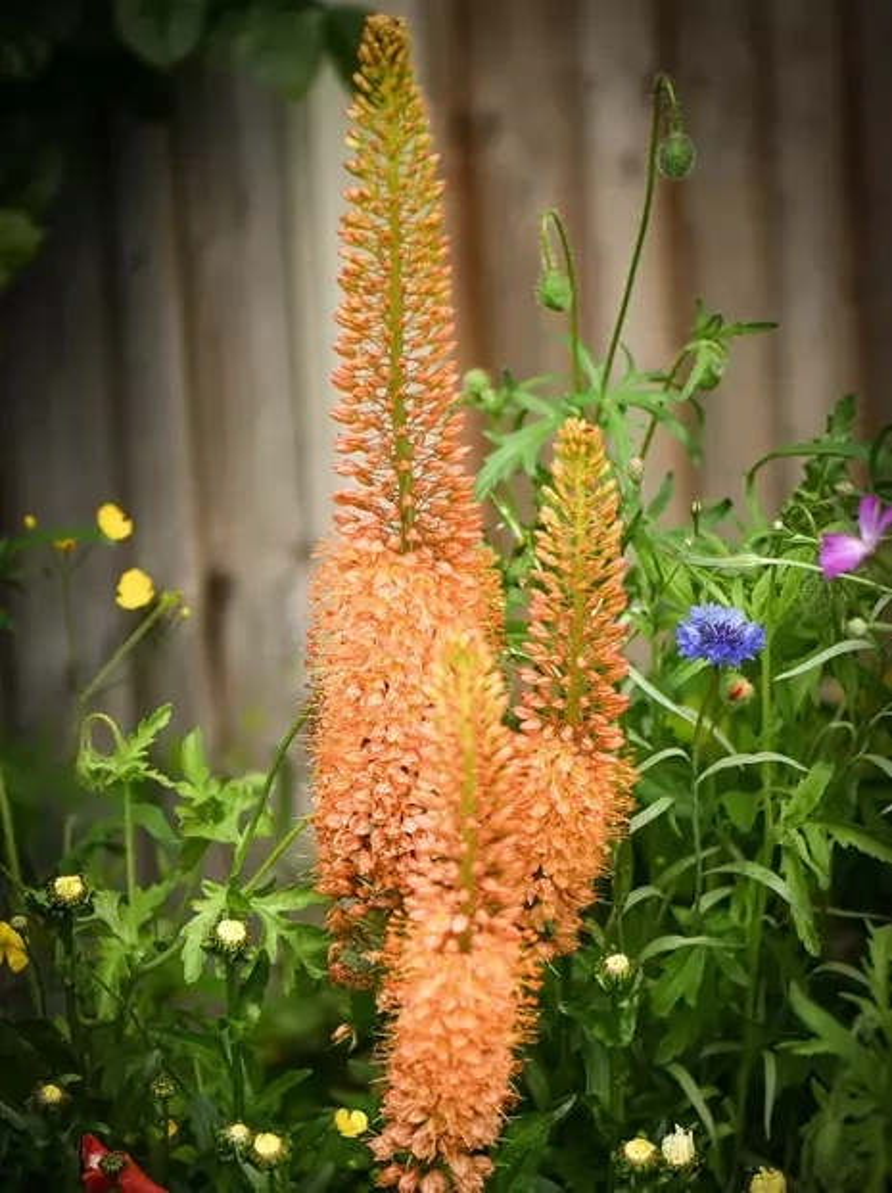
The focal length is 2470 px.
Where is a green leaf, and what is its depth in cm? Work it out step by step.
Position in the image: (749, 762)
Opposite edges: (699, 777), (800, 762)
Span in the image = sqrt((800 - 699)^2 + (777 - 762)^2) = 102 px
Physical span: about 4.8 cm
Distance from the camera = focal length * physical span / span in the image = 2470 * 4.8 / 102 = 116.2 cm
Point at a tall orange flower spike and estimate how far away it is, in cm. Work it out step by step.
Position in the image: (386, 507)
Opposite edges: (348, 975), (401, 23)
Span in the image = sqrt((401 - 348)^2 + (975 - 23)^2) = 953 px
Physical span: about 40.9 cm
Distance from the camera = focal length * physical span / span in the image = 2470 * 40.9 / 953 = 106.0 cm
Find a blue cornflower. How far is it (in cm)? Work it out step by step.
Position in the image: (720, 635)
Opposite edges: (676, 630), (764, 641)
Span in the image = sqrt((764 - 676)^2 + (641 - 630)^2) = 89 px
Physical span: about 4.1 cm
Distance from the camera = focal length * physical span / span in the image = 2470 * 4.1 / 89 = 113.8 cm
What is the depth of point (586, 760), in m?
1.070
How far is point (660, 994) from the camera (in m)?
1.177
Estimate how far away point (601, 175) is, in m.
1.435
